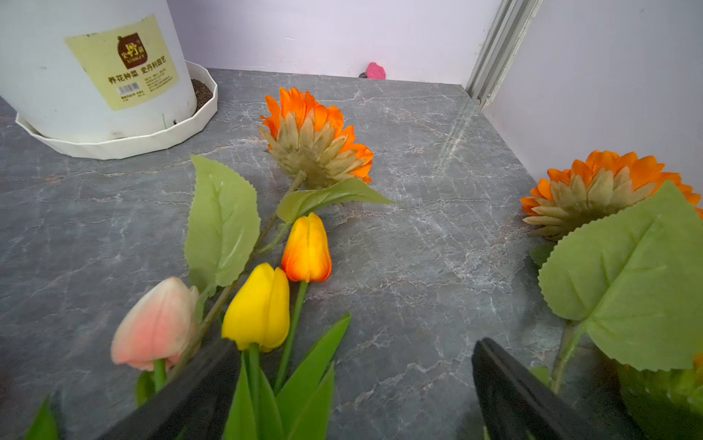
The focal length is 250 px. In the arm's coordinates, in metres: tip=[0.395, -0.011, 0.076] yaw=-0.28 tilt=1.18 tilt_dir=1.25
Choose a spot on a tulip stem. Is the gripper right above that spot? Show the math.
Tulip stem: at (282, 374)
Spot straight below the gripper: (343, 383)
Gap right in the image ≈ -0.034 m
Gap up in the image ≈ 0.002 m
Image right, in the arm's axes = (cos(yaw), sin(yaw)) = (cos(-0.28), sin(-0.28)) = (0.961, -0.276)
Image up, in the arm's axes = (-sin(yaw), cos(yaw)) = (0.276, 0.961)
Move = gap right * image right + gap up * image up = -0.034 * (0.961, -0.276) + 0.002 * (0.276, 0.961) = (-0.032, 0.011) m
New position = tip + move = (0.395, -0.011) + (-0.032, 0.011) = (0.363, 0.000) m
Length of the move = sqrt((-0.032)^2 + 0.011^2) = 0.034 m
Lined up (within 0.02 m)? 0.034 >= 0.02, so no
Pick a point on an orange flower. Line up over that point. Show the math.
Orange flower: at (311, 142)
Spot straight below the gripper: (343, 383)
Gap right in the image ≈ -0.032 m
Gap up in the image ≈ 0.130 m
Image right, in the arm's axes = (cos(yaw), sin(yaw)) = (cos(-0.28), sin(-0.28)) = (0.961, -0.276)
Image up, in the arm's axes = (-sin(yaw), cos(yaw)) = (0.276, 0.961)
Move = gap right * image right + gap up * image up = -0.032 * (0.961, -0.276) + 0.130 * (0.276, 0.961) = (0.005, 0.134) m
New position = tip + move = (0.395, -0.011) + (0.005, 0.134) = (0.400, 0.123) m
Length of the move = sqrt(0.005^2 + 0.134^2) = 0.134 m
Lined up before the move (within 0.02 m)? 0.134 >= 0.02, so no
